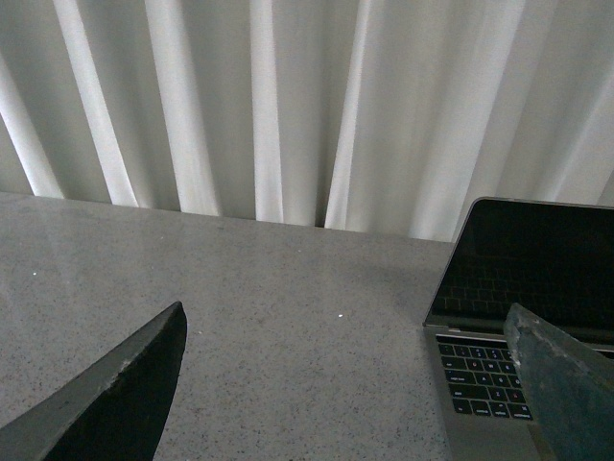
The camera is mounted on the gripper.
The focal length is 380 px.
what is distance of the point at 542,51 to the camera Looking through the camera, the point at 542,51 is about 502 mm away.
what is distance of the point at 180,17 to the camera Looking through the camera, the point at 180,17 is about 520 mm away.
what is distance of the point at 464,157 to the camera Looking through the camera, the point at 464,157 is about 588 mm away.
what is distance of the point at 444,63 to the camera Looking through the camera, the point at 444,63 is about 549 mm away.
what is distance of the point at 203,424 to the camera Looking through the camera, the point at 203,424 is about 364 mm away.
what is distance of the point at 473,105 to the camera Looking through the camera, the point at 473,105 is about 541 mm away.
